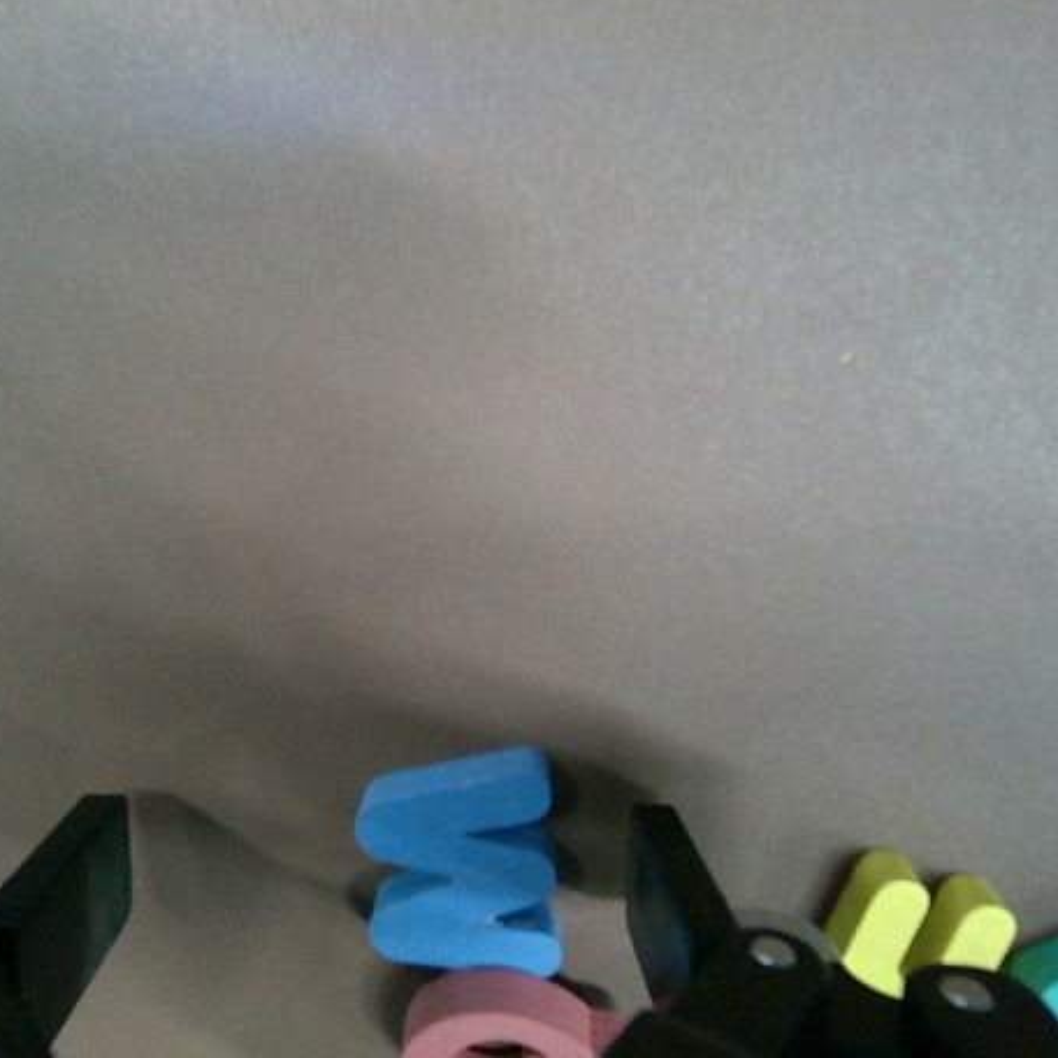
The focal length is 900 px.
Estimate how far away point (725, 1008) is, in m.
0.10
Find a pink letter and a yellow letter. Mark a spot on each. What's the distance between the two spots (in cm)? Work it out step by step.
Pink letter: at (497, 1022), depth ≈ 14.3 cm
Yellow letter: at (912, 922), depth ≈ 14.0 cm
Difference in the image plane ≈ 6.7 cm
Depth difference = 14.3 − 14.0 = 0.3 cm
Straight-line distance = √(difference in the image plane² + depth difference²) = √(6.7² + 0.3²) = 6.7 cm
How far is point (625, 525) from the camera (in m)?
0.14
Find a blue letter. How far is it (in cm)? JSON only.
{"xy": [462, 857], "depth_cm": 14.2}
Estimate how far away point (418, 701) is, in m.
0.14
